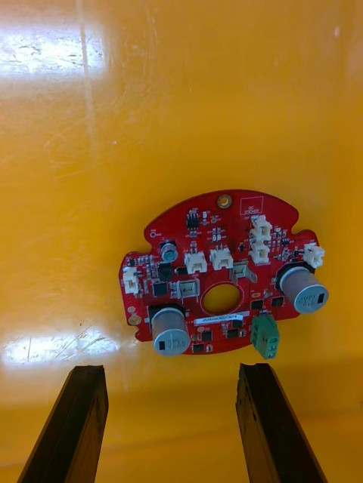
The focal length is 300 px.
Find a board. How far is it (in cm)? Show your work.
Location: (222, 276)
Edge pixels: (119, 270), (314, 276)
Apparent size = sqrt((314 - 119)^2 + (276 - 270)^2) = 195 px
True size: about 8.6 cm
Distance from the camera = focal length * true size / apparent size = 300 * 8.6 / 195 = 13.2 cm
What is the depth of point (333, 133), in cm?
12.9
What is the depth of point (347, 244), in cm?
14.8
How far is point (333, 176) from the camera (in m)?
0.14
